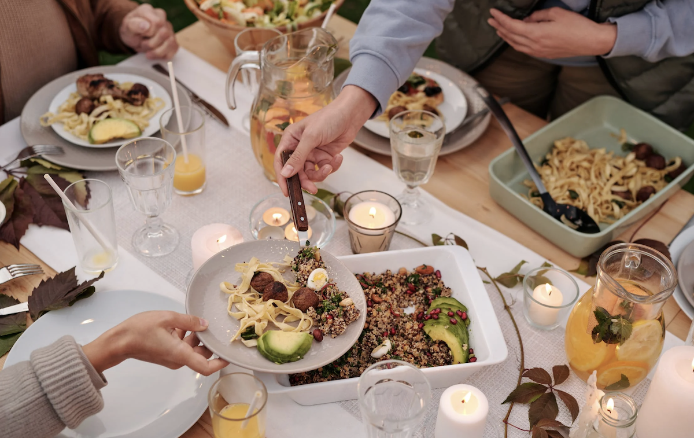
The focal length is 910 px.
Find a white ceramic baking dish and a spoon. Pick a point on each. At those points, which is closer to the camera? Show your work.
White ceramic baking dish: at (461, 289), depth: about 121.1 cm
Spoon: at (548, 201), depth: about 139.1 cm
Depths: 121.1 < 139.1
Closer to the camera: white ceramic baking dish
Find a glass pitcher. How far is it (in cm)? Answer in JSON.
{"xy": [285, 86], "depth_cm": 131.7}
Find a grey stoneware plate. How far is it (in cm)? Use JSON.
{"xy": [228, 325], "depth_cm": 112.9}
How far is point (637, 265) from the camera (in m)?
1.109
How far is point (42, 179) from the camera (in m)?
1.357
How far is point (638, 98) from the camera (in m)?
1.589
